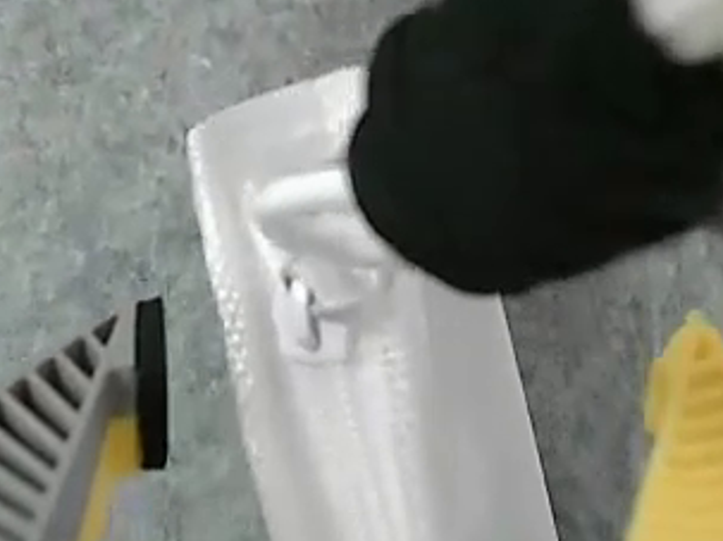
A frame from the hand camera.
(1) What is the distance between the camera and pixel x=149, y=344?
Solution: 123 mm
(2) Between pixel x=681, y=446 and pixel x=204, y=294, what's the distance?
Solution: 185 mm
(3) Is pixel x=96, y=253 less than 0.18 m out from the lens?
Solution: Nope
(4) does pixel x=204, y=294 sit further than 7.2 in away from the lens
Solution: Yep
